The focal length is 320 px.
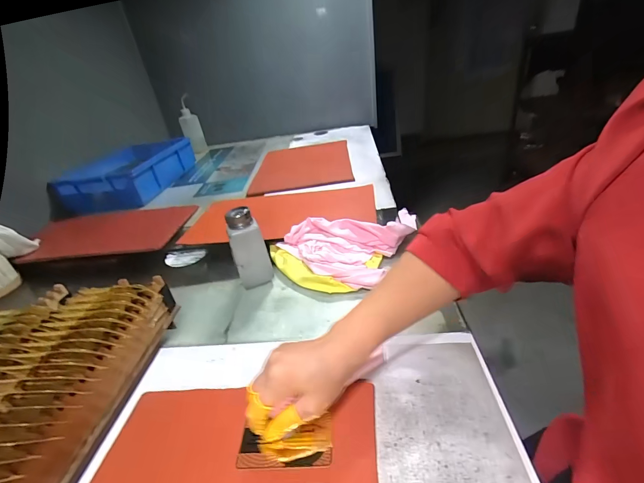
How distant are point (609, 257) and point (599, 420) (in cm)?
10.7

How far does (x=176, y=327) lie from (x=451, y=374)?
0.381 metres

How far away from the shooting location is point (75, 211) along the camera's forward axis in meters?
0.935

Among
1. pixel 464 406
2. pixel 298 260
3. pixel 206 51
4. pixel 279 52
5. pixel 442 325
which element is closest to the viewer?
pixel 464 406

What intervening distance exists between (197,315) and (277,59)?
726 mm

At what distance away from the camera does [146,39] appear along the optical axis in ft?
3.739

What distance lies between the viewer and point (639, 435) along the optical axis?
0.535ft

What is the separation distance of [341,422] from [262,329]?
0.181 metres

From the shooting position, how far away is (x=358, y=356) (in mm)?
304

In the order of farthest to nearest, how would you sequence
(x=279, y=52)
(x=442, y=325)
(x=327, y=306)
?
1. (x=279, y=52)
2. (x=327, y=306)
3. (x=442, y=325)

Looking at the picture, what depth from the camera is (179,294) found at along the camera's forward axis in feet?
1.798

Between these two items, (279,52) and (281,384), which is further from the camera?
(279,52)

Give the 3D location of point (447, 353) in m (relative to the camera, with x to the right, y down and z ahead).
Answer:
(0.143, 0.127, 0.360)

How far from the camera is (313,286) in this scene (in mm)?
498

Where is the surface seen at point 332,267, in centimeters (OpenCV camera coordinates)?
(1.6, 4.0, 49.7)

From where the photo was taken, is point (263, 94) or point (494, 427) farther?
point (263, 94)

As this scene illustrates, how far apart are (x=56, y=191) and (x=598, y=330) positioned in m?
1.172

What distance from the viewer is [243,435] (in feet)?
0.989

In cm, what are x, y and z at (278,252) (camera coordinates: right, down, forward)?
(-7.9, 1.9, 57.7)

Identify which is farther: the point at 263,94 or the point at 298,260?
the point at 263,94

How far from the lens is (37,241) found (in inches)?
28.28

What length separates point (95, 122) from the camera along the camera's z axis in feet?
4.463

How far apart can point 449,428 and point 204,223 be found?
1.892ft
